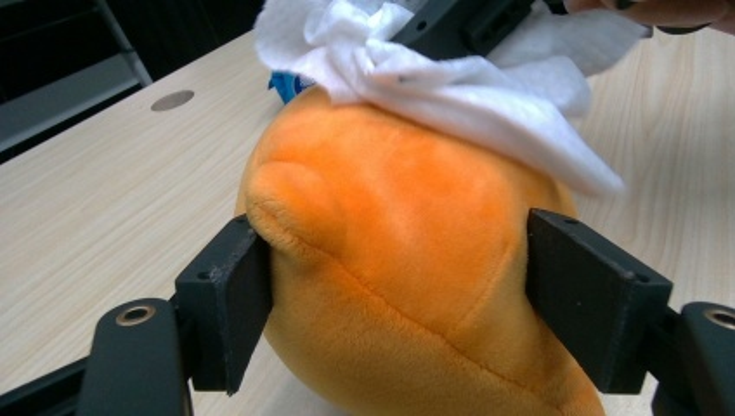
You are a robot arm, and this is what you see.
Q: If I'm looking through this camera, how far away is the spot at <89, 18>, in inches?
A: ~61.7in.
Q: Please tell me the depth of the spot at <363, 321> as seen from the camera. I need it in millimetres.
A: ~77mm.
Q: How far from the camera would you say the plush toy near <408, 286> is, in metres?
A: ~0.076m.
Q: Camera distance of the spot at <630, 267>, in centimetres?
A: ~6.6cm.
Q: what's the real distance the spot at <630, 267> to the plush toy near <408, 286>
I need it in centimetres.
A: ~4.0cm.
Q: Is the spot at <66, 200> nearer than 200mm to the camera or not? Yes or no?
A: No.
